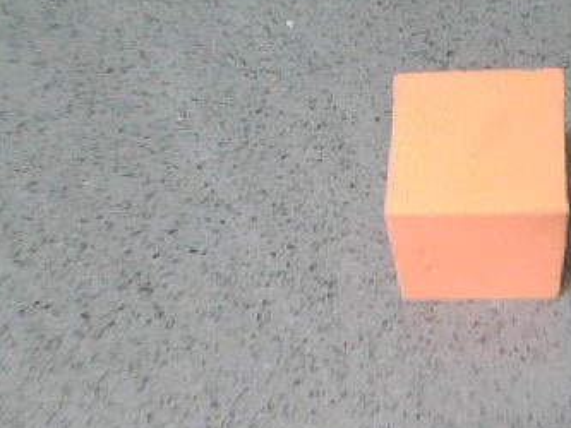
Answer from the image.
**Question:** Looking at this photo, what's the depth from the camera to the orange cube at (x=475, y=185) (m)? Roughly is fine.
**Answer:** 0.28 m

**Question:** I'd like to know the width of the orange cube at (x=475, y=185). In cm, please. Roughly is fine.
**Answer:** 6 cm

